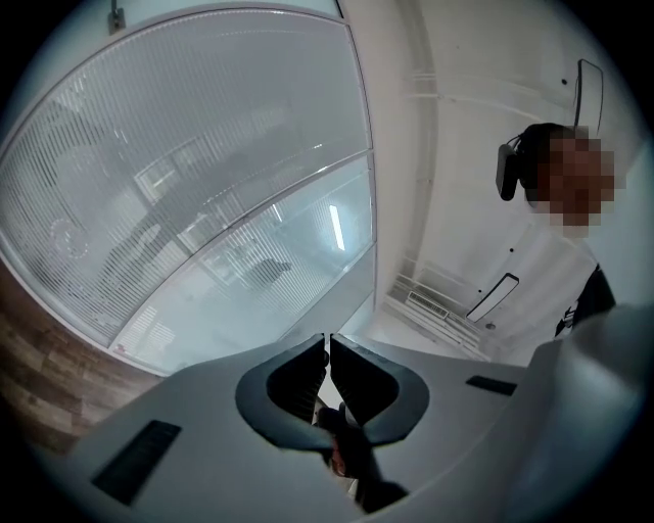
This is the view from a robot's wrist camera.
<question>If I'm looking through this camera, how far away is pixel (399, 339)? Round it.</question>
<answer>115 in</answer>
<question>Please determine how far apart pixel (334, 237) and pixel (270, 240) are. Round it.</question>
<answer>21 in</answer>
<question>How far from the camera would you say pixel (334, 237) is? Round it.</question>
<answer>46 in</answer>
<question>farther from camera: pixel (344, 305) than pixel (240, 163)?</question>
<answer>yes</answer>
